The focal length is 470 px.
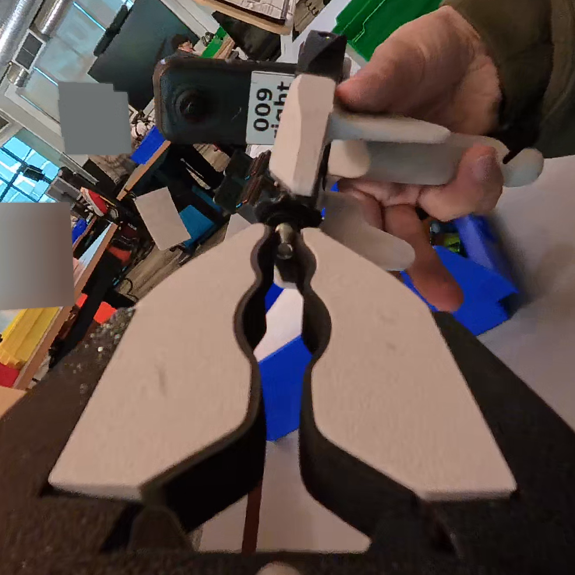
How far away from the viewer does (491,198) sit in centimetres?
21.7

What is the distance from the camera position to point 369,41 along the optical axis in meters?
0.694

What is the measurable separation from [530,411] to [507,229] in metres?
0.368

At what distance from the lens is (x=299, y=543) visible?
385mm

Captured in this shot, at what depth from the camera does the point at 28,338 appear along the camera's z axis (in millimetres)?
1740

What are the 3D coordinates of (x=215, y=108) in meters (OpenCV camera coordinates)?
(-0.040, -0.100, 0.257)

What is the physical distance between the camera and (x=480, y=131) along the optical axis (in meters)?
0.234

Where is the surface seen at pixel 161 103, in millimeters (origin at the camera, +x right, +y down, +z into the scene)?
(-68, -101, 250)

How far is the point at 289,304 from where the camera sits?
386 millimetres

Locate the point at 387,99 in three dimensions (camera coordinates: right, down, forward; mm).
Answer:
(42, -78, 191)

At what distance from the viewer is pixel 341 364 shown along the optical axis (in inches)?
3.26

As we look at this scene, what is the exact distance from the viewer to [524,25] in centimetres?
22.2

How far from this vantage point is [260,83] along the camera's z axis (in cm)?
25.4
